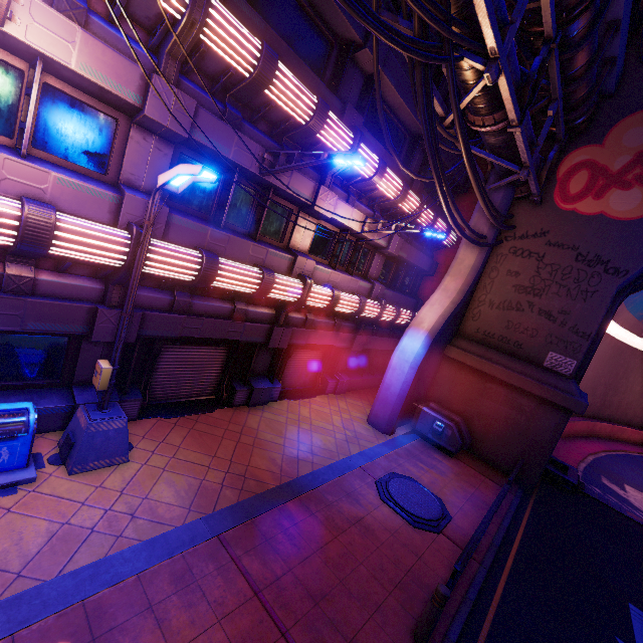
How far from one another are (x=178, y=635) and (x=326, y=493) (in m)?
4.32

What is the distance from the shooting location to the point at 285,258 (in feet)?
33.1

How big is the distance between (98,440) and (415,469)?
30.3 ft

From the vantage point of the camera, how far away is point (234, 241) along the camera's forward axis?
28.3 feet

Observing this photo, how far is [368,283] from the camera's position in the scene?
13.9 metres

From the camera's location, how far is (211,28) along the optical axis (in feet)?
20.1

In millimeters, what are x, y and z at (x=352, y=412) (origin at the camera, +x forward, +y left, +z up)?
(13719, -1308, -3880)

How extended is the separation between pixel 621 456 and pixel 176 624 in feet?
99.2

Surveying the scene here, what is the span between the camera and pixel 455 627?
5.89 m

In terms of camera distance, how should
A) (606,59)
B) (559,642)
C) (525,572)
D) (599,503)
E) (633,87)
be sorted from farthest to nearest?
(599,503) → (633,87) → (606,59) → (525,572) → (559,642)

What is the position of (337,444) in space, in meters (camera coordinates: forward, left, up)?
(10.73, -0.52, -4.11)

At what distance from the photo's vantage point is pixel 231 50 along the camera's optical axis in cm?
652

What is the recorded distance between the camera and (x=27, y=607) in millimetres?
4141

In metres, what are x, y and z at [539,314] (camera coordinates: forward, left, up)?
(13.12, -8.87, 0.27)

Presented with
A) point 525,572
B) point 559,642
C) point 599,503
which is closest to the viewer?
point 559,642

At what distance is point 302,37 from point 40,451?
11742 mm

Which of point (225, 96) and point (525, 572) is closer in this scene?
point (225, 96)

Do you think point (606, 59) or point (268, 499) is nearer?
point (268, 499)

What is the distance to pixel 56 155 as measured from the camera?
20.0 ft

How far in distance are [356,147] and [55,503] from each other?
36.1 feet

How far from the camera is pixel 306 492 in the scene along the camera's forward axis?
800 cm

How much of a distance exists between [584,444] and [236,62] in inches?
1125

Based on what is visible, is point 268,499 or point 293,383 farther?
point 293,383
